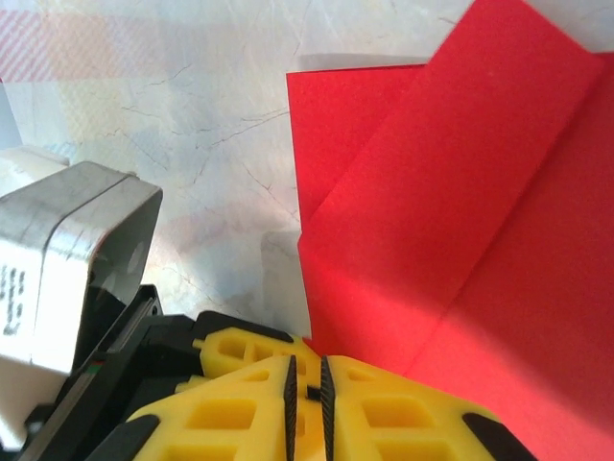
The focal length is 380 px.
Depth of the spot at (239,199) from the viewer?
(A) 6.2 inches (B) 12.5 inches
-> A
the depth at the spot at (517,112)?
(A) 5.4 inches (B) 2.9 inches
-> B
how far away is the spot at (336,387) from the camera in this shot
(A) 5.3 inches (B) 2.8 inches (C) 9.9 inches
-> B
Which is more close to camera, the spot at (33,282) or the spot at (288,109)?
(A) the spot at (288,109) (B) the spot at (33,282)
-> B
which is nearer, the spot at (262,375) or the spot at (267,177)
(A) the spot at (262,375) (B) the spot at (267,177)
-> A
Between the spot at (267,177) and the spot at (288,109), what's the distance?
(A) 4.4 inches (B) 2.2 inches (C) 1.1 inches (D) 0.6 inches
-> C
